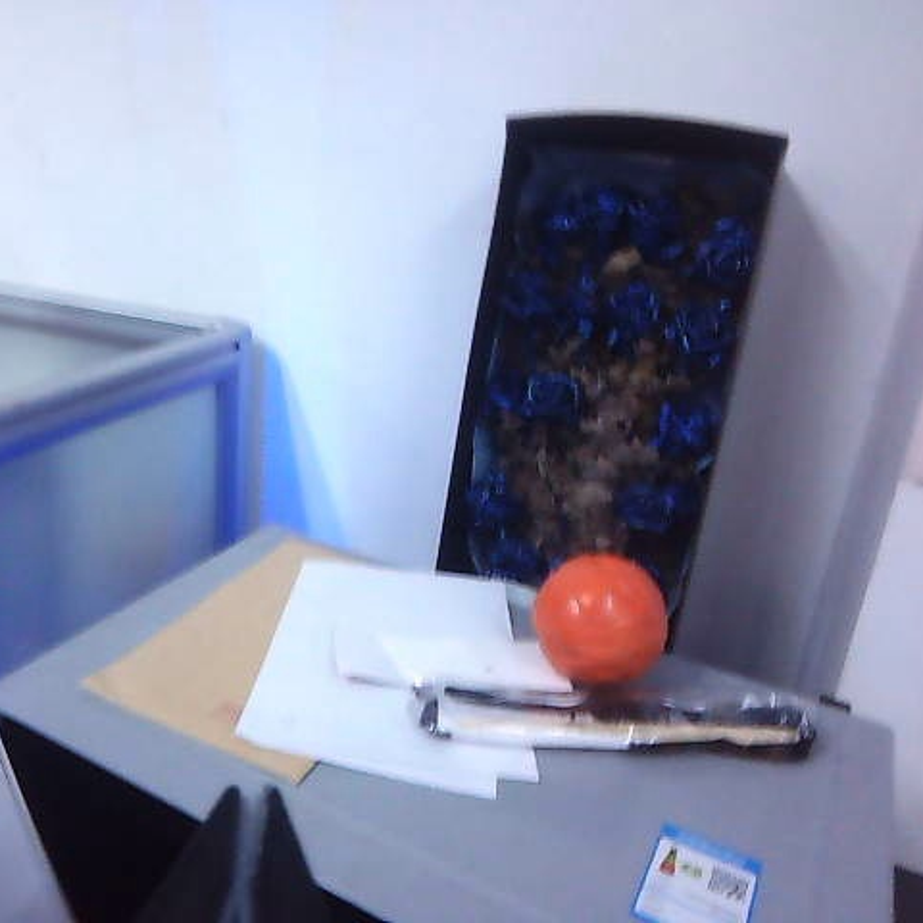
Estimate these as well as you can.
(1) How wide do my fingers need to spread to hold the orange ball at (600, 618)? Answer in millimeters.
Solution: About 74 mm across.
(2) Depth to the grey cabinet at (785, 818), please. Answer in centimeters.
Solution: It's roughly 43.8 cm from the lens.
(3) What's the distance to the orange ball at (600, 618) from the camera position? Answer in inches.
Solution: Roughly 19.7 in from the viewpoint.
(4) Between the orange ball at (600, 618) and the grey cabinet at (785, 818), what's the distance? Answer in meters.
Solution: Around 0.130 m.
